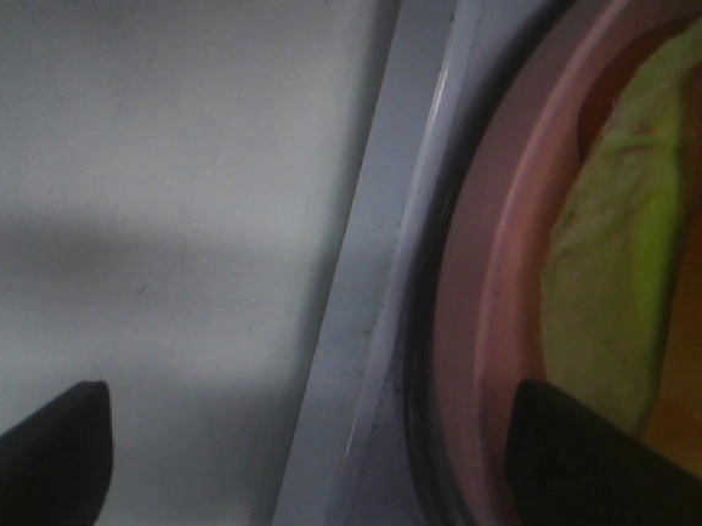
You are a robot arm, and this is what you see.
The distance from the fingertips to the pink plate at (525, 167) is 7.2 centimeters.
